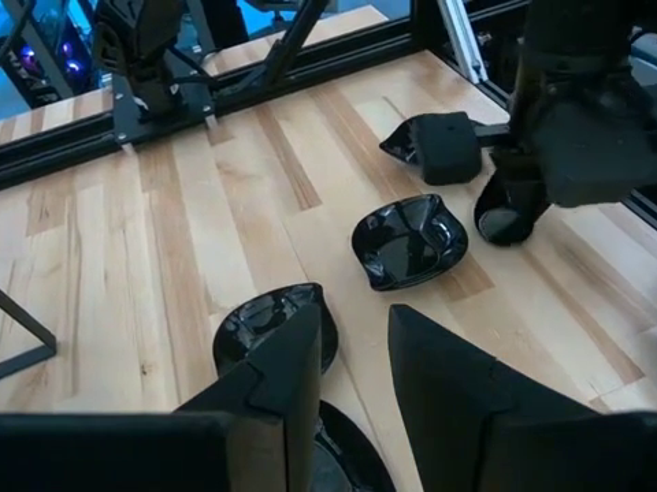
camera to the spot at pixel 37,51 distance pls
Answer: About 154.5 centimeters
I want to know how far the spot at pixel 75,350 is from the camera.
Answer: About 36.1 centimeters
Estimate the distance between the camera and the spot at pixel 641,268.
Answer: About 34.3 centimeters
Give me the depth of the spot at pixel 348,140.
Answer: About 50.0 centimeters
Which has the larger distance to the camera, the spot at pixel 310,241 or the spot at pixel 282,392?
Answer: The spot at pixel 310,241
